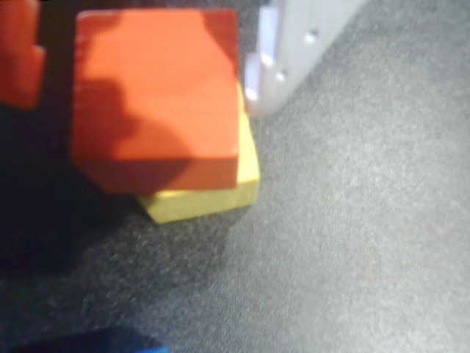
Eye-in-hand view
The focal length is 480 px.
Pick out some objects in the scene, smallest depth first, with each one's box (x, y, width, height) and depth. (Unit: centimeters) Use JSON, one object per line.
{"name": "red block", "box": [71, 10, 168, 183], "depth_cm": 9.3}
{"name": "yellow block", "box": [138, 98, 122, 126], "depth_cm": 12.6}

